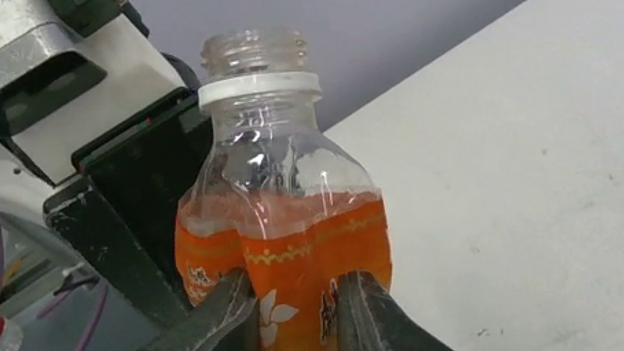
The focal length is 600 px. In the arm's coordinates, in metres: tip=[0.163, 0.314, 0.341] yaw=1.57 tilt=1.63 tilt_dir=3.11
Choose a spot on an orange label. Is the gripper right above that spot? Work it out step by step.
Orange label: pixel (297, 263)
Going straight down, the gripper lands at: (299, 281)
Error right in the picture ≈ 0.010 m
Error up in the picture ≈ -0.009 m, after correcting for the viewing angle (in raw pixels, the point is above the landing spot)
Picture right, in the arm's axes = (cos(yaw), sin(yaw)) = (cos(1.57), sin(1.57)) = (0.001, 1.000)
Picture up, in the arm's axes = (-sin(yaw), cos(yaw)) = (-1.000, 0.001)
Move = error right × picture right + error up × picture up = 0.010 × (0.001, 1.000) + (-0.009) × (-1.000, 0.001) = (0.009, 0.010) m
Goal = tip + move = (0.163, 0.314) + (0.009, 0.010) = (0.172, 0.324) m
Distance to move = √(0.009² + 0.010²) = 0.013 m
Lined up (within 0.02 m)? 0.013 < 0.02, so yes
